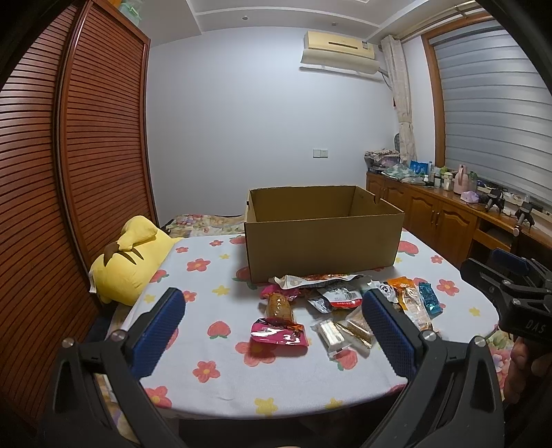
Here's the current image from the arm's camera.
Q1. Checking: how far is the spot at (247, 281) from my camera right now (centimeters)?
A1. I'd say 39.5 centimeters.

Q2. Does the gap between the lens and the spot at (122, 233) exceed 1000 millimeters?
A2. No

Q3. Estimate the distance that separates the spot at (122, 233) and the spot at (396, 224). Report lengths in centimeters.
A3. approx 87.6 centimeters

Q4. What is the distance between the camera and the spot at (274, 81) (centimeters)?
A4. That's 183.2 centimeters.

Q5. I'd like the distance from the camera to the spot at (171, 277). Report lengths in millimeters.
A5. That's 401 millimeters.

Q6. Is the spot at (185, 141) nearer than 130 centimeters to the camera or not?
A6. No

